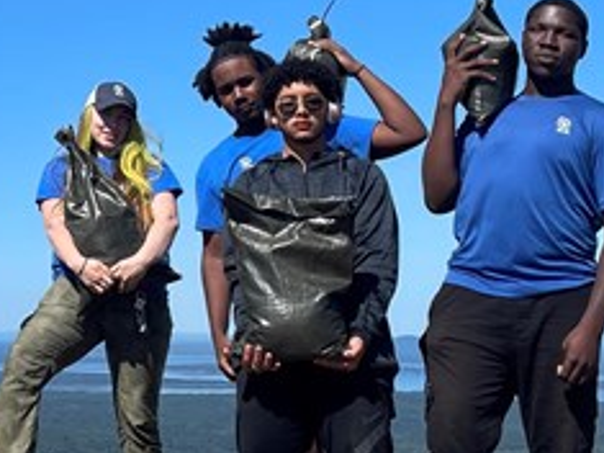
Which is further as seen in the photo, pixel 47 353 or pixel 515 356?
pixel 47 353

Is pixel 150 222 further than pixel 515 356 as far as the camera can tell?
Yes

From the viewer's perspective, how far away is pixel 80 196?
6.82 meters

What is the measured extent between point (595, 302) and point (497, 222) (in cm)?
49

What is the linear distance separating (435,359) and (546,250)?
0.64 metres

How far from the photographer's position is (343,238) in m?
5.68

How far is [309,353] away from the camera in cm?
557

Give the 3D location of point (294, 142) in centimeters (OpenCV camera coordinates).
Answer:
(-4, -37, 595)

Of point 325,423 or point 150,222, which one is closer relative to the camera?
point 325,423

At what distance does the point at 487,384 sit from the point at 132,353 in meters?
2.05

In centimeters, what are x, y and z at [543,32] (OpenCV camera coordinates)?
(102, -83, 580)

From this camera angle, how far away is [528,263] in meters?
5.58

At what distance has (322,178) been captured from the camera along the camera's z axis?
5892mm

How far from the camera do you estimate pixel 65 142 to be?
697 cm

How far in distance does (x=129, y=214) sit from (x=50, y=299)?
25.1 inches

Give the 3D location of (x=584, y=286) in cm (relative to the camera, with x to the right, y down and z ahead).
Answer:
(114, 24, 557)

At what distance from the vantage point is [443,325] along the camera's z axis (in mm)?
5681

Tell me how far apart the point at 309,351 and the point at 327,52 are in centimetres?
149

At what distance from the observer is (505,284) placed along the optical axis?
5.61m

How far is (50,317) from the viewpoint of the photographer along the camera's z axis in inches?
269

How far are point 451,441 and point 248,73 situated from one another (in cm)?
222
